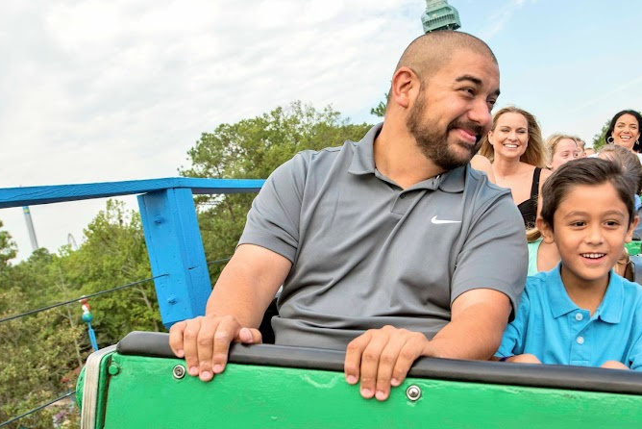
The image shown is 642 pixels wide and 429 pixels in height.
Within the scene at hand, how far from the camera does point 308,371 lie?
1.12 metres

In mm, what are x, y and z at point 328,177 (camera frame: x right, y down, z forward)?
(22, -98, 1856)

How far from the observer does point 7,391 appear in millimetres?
19835

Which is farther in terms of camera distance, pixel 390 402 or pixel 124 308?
pixel 124 308

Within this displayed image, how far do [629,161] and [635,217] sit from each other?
1.43m

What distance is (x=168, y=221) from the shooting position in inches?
102

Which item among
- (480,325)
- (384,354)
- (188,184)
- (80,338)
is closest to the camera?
(384,354)

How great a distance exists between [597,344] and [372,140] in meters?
0.83

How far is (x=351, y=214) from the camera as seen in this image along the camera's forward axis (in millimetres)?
1776

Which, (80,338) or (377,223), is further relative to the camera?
(80,338)

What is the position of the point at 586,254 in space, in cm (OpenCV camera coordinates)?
(70, 10, 173)

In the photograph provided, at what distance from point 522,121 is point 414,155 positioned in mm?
2048

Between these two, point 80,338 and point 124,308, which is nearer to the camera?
point 80,338

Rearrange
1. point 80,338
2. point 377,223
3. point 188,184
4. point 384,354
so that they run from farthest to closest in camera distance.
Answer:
point 80,338, point 188,184, point 377,223, point 384,354

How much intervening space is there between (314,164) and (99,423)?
3.02 ft

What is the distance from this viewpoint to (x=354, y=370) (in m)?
1.08

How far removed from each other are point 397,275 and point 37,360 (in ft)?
71.5

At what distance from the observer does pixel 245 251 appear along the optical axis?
174cm

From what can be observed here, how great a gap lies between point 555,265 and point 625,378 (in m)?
1.30

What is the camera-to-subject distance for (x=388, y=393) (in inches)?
42.0

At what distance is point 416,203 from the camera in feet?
5.79

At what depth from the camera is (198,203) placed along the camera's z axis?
30.1 metres

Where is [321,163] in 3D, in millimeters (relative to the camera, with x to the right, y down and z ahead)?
(4, -141, 1917)
